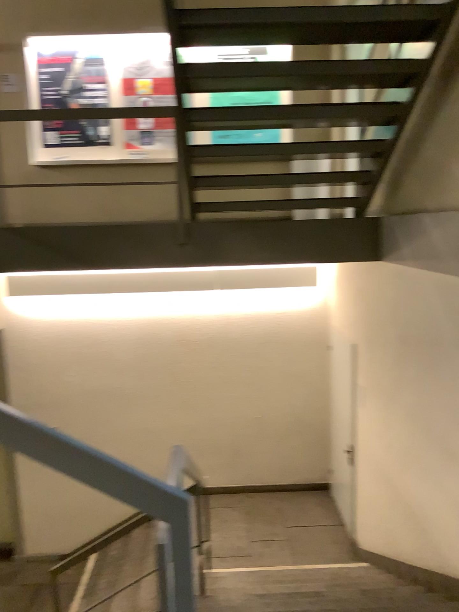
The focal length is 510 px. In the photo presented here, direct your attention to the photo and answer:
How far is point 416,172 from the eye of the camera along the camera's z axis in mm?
3762

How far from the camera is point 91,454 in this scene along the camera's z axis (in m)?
1.25

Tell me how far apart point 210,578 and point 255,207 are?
9.27ft

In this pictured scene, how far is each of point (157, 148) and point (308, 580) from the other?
3309 millimetres

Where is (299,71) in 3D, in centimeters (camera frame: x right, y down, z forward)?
(39, -127, 284)

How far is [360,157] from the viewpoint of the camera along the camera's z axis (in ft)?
11.6

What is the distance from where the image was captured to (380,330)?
3.69 meters

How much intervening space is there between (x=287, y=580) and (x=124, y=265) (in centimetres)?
260

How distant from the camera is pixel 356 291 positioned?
13.4 feet

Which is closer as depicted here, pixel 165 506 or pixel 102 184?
pixel 165 506

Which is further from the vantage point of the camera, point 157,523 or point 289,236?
point 289,236

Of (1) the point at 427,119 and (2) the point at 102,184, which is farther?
(2) the point at 102,184

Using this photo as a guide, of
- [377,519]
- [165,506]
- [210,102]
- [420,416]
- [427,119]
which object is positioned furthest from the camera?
[420,416]

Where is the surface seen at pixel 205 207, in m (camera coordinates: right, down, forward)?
(-0.18, -0.72, 4.01)

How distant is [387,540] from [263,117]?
2.97m

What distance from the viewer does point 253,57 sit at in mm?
2842

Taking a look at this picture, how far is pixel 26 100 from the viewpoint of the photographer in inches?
148

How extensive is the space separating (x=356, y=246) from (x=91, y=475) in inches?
130

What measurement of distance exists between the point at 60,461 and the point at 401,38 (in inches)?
101

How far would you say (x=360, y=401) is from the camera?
12.9 feet

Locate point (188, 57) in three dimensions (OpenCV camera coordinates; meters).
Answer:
(-0.22, -1.33, 2.80)

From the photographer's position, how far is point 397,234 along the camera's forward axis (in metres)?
3.92

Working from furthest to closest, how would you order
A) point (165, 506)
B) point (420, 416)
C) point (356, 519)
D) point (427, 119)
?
1. point (356, 519)
2. point (420, 416)
3. point (427, 119)
4. point (165, 506)
